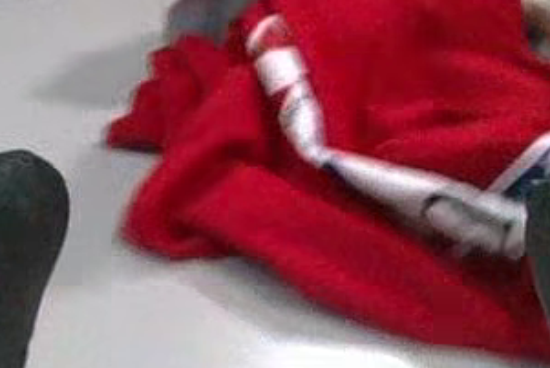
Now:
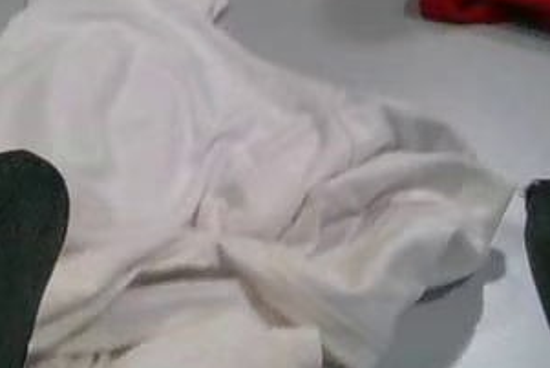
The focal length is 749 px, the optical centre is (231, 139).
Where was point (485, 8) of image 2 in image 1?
[200, 240]
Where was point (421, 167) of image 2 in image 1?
out of view
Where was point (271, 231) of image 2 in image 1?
out of view
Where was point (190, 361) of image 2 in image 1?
out of view
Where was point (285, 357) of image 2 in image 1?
out of view
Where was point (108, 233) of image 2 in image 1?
out of view
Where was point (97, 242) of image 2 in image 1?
out of view
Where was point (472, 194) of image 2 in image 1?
out of view
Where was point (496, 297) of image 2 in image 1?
out of view
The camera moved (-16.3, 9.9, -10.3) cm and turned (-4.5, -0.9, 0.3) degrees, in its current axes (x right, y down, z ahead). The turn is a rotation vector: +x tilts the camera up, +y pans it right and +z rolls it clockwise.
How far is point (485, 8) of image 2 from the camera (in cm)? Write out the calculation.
In image 1: (200, 240)
Lens distortion: small
Without the rotation = (200, 240) rotated by (4.5, 0.9, -0.3) degrees = (212, 181)
Parallax in x = 212 - 485 = -273 px
Pixels from centre = 212 - 231 = -19 px
Depth = (focal length * move right - pixels from centre * move ahead) / parallax = (749 * (-16.3) - (-19) * (-10.3)) / (-273) = (-12208.7 - 195.7) / (-273) = -12404.4 / (-273) = 45.4 cm
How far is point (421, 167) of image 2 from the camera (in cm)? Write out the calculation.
In image 1: out of view, so can't triangulate
Depth ~ 28.4 cm
